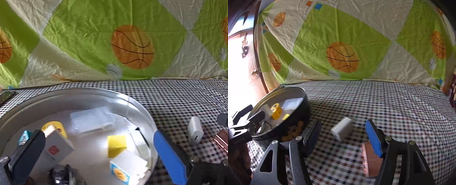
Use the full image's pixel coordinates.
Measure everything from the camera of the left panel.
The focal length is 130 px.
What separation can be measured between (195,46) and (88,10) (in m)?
0.438

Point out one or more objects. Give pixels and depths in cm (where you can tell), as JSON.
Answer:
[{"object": "grey box", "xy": [55, 151], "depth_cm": 14.3}, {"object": "charger", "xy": [195, 134], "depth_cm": 20.3}, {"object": "round metal pan", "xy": [81, 95], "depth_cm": 29.3}, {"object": "yellow cube", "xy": [117, 145], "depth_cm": 18.5}, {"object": "basketball-print sheet", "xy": [103, 21], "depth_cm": 38.0}, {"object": "yellow tape roll", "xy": [57, 127]}]

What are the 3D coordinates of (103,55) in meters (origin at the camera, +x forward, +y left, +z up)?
(0.441, 0.033, 0.127)

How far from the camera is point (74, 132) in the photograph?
24.5 centimetres

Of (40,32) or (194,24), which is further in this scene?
(194,24)

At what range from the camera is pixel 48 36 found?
385 millimetres

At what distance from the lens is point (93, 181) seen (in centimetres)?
15.4

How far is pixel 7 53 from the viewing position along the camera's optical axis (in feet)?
1.204

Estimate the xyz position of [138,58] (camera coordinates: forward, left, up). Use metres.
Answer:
(0.456, -0.091, 0.121)

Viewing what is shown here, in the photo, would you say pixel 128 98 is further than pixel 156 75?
No

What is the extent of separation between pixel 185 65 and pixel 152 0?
11.43 inches

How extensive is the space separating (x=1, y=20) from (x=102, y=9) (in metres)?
0.386

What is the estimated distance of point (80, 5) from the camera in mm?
344

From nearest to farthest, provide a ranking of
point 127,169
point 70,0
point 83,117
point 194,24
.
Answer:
point 127,169 → point 83,117 → point 70,0 → point 194,24

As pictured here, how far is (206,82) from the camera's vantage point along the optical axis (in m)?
0.493

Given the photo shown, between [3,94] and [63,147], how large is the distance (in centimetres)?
45.9

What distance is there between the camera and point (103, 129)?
246mm

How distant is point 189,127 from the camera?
0.236 metres
